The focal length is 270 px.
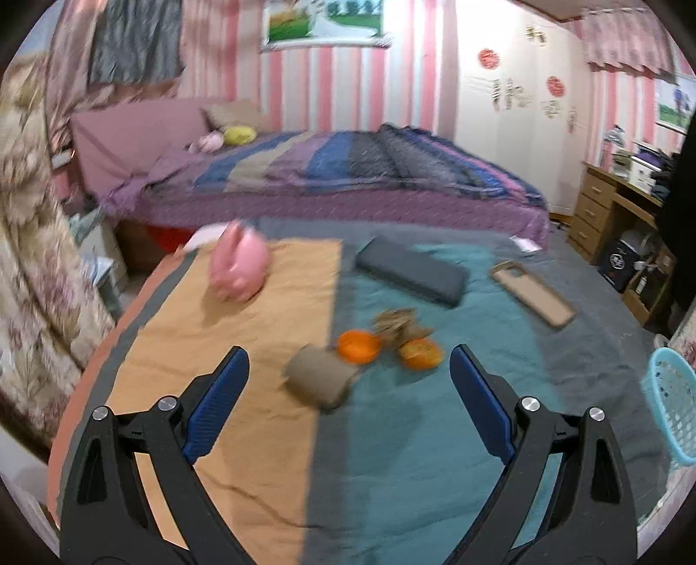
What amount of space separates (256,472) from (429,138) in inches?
91.66

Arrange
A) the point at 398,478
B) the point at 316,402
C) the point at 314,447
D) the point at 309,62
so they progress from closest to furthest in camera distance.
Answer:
the point at 398,478
the point at 314,447
the point at 316,402
the point at 309,62

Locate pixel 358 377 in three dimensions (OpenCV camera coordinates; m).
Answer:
(0.010, 0.095, 0.239)

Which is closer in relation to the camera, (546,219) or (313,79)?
(546,219)

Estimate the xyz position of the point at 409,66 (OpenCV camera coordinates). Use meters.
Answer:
(0.618, -2.090, 2.021)

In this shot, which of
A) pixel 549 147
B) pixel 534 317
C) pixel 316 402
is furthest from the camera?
pixel 549 147

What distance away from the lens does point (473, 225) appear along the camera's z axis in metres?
0.882

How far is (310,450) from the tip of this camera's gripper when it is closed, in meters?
0.114

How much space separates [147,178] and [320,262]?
1.101 m

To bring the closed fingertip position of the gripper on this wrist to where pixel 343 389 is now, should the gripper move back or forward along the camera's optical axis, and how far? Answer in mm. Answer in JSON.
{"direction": "forward", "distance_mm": 81}

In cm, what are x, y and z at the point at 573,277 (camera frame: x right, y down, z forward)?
(40.3, 0.2, 35.6)

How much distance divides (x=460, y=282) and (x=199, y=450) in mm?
348

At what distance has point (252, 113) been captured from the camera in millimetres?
2202

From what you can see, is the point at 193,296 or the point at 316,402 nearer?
the point at 316,402

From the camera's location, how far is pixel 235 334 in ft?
0.889

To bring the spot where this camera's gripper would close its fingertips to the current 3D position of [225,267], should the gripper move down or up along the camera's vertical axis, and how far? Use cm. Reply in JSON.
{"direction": "up", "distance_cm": 4.6}

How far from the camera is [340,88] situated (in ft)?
7.255

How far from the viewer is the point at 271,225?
47.1 cm

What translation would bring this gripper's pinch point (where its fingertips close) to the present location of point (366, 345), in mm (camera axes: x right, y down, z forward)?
(18, 33, 129)

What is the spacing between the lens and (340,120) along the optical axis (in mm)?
2408

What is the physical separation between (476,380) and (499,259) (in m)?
0.387

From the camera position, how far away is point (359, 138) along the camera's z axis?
163.9 centimetres

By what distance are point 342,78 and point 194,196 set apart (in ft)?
7.087

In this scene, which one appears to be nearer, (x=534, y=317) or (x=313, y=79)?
(x=534, y=317)

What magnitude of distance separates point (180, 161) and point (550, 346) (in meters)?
1.499

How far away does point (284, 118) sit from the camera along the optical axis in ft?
7.881

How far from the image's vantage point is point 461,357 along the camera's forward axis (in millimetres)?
99
